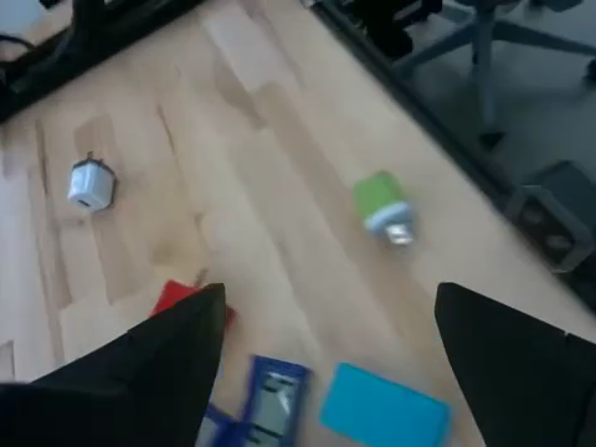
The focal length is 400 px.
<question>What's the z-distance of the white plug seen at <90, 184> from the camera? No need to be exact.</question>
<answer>13 in</answer>
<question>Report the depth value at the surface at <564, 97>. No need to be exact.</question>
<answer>49 in</answer>
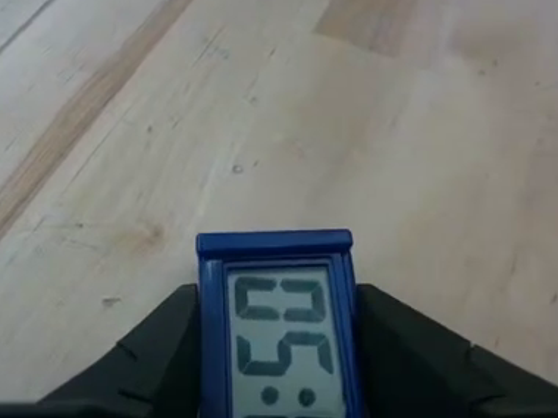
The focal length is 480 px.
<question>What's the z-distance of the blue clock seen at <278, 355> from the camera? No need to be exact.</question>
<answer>4 in</answer>
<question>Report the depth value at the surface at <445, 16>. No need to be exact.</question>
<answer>7 in</answer>
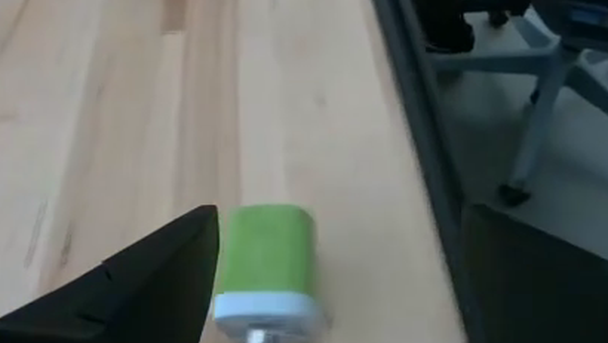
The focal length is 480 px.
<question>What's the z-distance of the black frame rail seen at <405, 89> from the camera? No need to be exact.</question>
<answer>8 in</answer>
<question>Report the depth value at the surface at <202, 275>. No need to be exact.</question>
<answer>4 in</answer>
